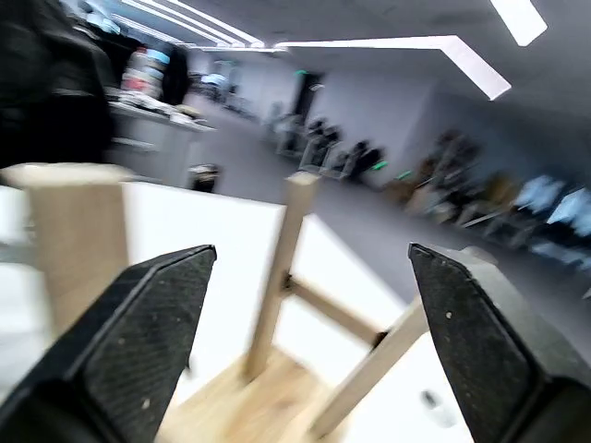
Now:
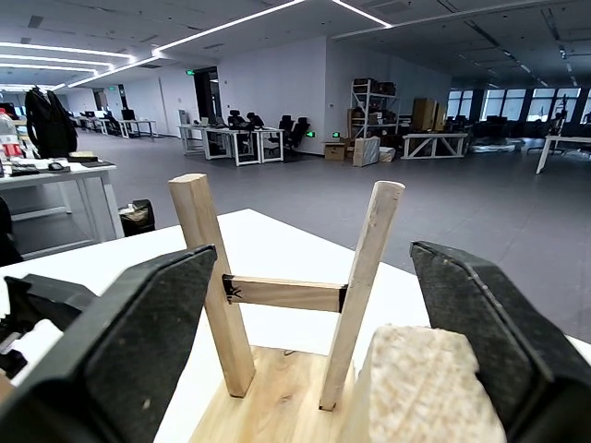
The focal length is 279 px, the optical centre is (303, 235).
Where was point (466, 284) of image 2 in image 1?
on the gripper
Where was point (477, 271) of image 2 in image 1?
on the gripper
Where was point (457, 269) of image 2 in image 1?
on the gripper
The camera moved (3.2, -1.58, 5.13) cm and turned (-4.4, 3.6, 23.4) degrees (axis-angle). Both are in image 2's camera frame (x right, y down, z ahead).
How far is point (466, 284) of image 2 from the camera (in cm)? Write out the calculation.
Same point in image 1: it moves with the camera, so can't triangulate
Depth by eye ~ 6.7 cm
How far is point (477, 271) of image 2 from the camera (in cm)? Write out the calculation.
Same point in image 1: it moves with the camera, so can't triangulate
Depth by eye ~ 6.6 cm
